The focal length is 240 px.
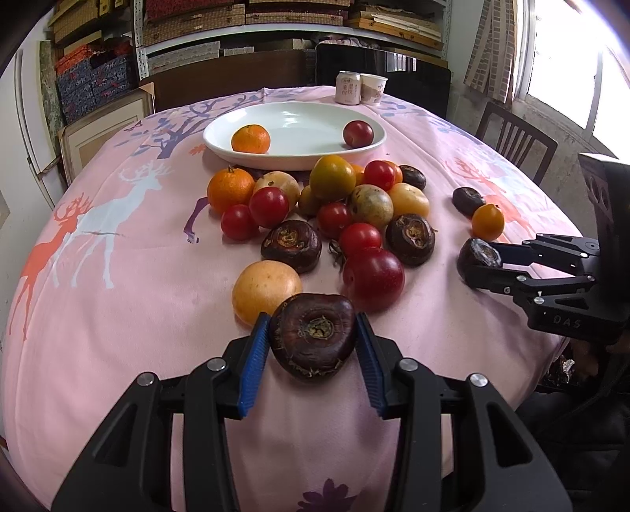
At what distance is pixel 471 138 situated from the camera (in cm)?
41.5

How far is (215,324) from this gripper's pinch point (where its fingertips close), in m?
0.06

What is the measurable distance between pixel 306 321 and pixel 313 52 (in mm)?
1430

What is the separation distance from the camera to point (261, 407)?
4.12 inches

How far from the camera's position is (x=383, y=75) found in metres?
2.10

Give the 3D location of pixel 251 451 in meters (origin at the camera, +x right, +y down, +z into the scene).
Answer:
(-0.029, 0.091, 0.086)

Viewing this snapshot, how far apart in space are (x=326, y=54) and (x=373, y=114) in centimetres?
291.3

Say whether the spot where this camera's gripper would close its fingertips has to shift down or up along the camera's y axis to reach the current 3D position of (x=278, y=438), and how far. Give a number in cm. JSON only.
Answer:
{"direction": "down", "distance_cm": 4.9}

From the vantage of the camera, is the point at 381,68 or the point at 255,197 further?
the point at 381,68

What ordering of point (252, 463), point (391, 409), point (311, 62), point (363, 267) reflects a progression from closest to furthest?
point (391, 409) < point (252, 463) < point (363, 267) < point (311, 62)

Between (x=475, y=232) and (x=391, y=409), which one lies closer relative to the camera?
(x=391, y=409)

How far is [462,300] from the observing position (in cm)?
15.2

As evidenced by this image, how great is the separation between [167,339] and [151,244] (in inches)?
3.92

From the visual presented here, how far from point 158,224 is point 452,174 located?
1.236ft

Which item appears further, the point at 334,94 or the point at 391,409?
the point at 334,94

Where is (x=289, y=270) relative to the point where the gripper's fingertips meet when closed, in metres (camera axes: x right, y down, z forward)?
(-0.013, -0.028, 0.013)

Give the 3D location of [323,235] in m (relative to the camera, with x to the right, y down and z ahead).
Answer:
(0.010, -0.020, 0.196)

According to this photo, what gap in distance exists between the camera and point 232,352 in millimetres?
85

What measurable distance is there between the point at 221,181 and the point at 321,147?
169 mm

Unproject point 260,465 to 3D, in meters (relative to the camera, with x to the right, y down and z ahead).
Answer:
(-0.024, 0.096, 0.081)

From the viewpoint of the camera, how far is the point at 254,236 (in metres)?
0.20

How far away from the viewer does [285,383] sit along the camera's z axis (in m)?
0.12

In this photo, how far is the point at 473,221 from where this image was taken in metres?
0.21

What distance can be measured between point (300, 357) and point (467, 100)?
74.58 inches

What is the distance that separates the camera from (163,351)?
0.12 meters

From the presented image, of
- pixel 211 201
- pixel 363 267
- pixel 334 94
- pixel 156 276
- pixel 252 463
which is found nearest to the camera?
pixel 252 463

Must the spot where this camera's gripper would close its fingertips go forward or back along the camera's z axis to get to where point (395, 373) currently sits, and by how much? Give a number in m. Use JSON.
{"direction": "back", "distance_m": 0.058}
